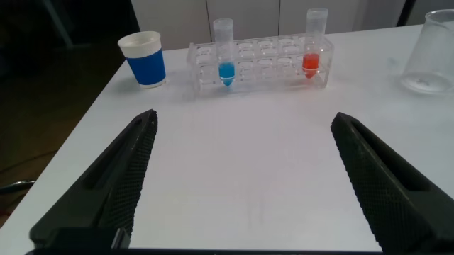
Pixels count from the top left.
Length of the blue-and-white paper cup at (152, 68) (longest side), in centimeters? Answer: 10.7 cm
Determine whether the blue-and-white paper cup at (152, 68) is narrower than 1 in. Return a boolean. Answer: False
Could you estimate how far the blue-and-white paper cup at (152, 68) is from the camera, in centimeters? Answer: 43.6 cm
